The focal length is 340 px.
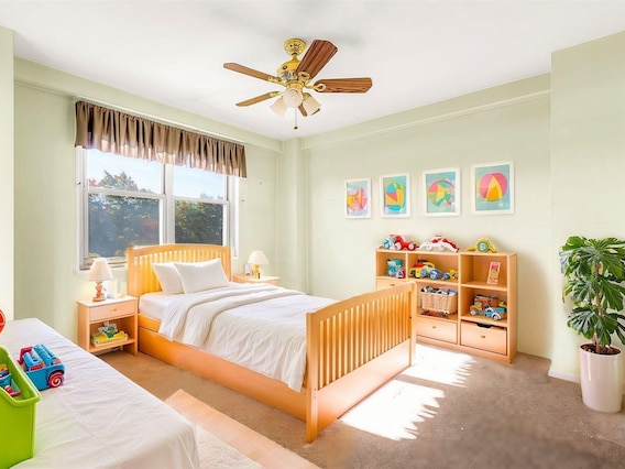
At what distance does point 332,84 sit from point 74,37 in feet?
6.49

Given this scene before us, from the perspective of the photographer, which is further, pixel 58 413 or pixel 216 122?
pixel 216 122

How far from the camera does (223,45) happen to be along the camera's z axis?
8.70 feet

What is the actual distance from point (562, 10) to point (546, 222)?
1.79m

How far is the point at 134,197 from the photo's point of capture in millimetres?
3822

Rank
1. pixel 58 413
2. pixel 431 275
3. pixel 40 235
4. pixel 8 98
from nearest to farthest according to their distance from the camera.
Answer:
1. pixel 58 413
2. pixel 8 98
3. pixel 40 235
4. pixel 431 275

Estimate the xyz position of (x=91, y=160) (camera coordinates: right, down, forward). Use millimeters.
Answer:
(-2226, -752, 3511)

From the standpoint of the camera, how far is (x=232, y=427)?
215 centimetres

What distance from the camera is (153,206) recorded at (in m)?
4.00

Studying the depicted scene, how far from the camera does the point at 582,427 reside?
6.72ft

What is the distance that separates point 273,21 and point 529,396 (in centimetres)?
326

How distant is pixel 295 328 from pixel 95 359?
1.13m

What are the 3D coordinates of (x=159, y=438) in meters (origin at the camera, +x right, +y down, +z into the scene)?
(-0.45, 0.61, 1.02)

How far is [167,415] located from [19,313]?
2764mm

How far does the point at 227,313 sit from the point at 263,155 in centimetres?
299

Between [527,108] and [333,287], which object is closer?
[527,108]

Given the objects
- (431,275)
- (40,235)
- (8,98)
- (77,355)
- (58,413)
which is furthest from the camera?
(431,275)

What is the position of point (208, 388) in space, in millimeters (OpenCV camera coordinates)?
(-812, 1209, 2687)

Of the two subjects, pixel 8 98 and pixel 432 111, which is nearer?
pixel 8 98

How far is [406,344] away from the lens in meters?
3.03

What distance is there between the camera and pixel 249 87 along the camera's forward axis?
337cm

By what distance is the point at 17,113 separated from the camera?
2994 millimetres

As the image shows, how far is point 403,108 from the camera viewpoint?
393 centimetres
